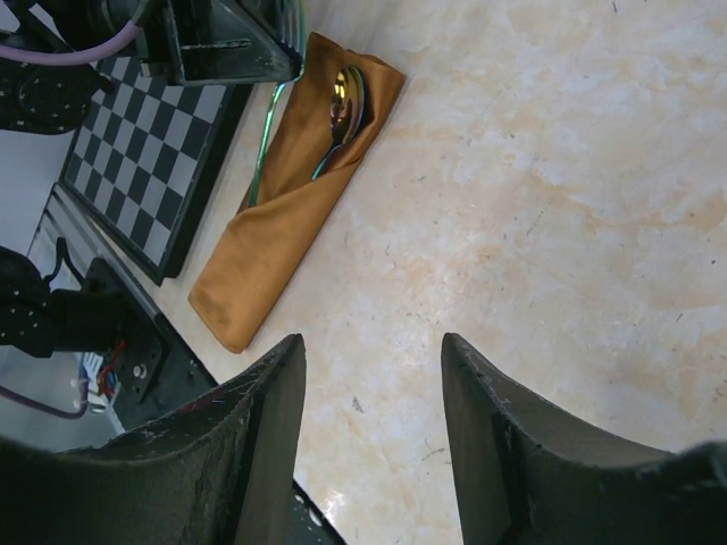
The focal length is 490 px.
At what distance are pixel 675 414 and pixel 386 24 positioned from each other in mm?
316

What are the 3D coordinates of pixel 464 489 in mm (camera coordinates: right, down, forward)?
(23, 49, 109)

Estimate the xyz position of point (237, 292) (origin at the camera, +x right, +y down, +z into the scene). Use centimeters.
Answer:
(-10.0, 1.6, 40.0)

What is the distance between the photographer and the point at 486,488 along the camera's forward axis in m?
0.086

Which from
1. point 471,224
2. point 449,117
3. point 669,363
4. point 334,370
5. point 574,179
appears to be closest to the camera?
point 669,363

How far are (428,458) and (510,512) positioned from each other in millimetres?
234

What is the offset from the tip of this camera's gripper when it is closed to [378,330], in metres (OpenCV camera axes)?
(0.007, 0.017, 0.179)

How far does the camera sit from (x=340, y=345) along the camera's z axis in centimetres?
34.7

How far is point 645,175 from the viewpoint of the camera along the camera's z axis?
0.239 metres

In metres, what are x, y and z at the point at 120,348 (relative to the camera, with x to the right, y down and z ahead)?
(-0.247, 0.077, 0.510)

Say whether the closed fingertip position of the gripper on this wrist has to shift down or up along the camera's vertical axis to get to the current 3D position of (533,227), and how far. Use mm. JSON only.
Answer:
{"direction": "up", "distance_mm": 47}

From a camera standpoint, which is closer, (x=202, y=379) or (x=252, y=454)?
(x=252, y=454)

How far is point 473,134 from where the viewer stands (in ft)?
1.000

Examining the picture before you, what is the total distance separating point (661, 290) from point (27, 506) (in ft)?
0.830

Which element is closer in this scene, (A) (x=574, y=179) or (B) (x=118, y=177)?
(A) (x=574, y=179)

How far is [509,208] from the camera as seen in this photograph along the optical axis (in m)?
0.282

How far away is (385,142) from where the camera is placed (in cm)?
34.8

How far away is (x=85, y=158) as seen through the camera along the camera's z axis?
616 mm

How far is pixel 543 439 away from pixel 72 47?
17.01 inches

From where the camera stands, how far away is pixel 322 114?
0.375 metres

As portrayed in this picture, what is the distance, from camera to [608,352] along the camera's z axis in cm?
23.8

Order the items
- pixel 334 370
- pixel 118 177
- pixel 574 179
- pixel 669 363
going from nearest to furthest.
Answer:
pixel 669 363
pixel 574 179
pixel 334 370
pixel 118 177

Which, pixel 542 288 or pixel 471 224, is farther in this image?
pixel 471 224

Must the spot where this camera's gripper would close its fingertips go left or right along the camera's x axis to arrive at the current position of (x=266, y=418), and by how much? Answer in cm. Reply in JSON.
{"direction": "left", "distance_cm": 2.2}

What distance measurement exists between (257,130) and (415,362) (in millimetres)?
262

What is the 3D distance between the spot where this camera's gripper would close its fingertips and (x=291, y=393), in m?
0.035

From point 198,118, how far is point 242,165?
2.69 inches
